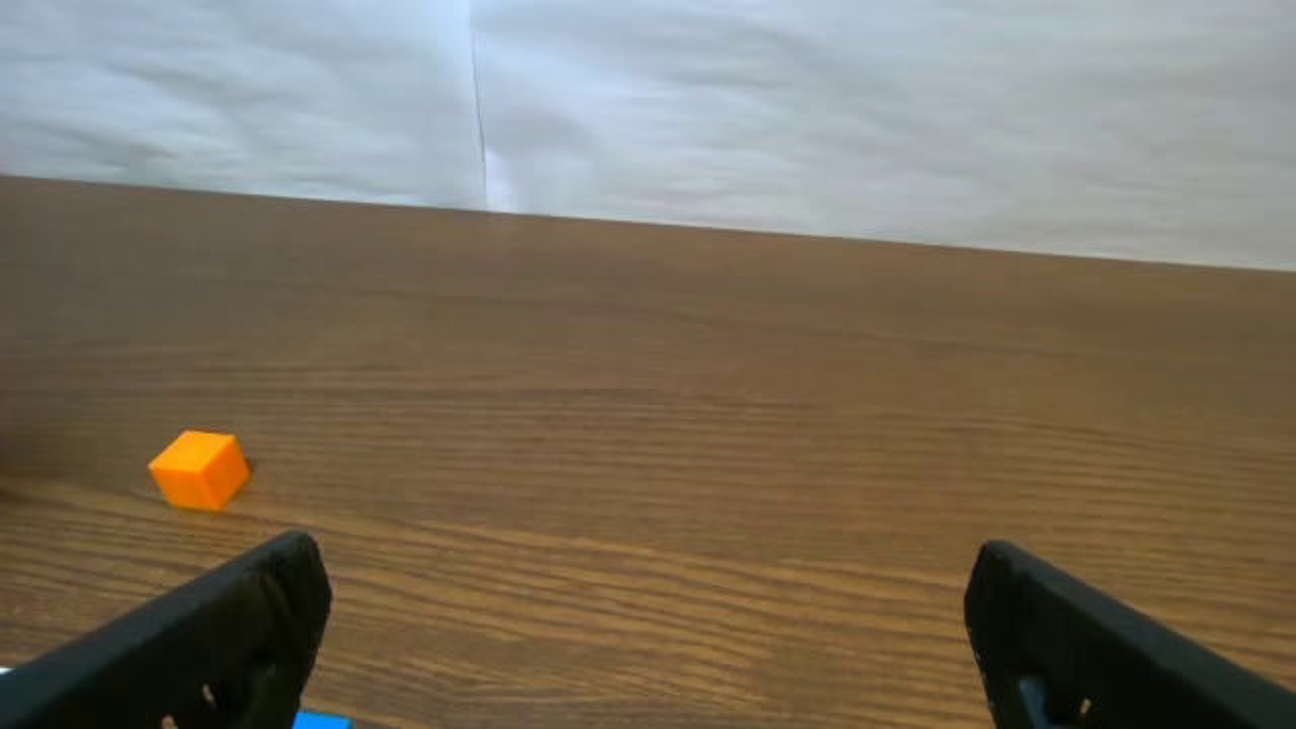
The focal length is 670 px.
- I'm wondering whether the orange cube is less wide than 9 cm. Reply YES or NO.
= YES.
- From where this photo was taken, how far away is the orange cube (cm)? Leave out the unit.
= 31.1
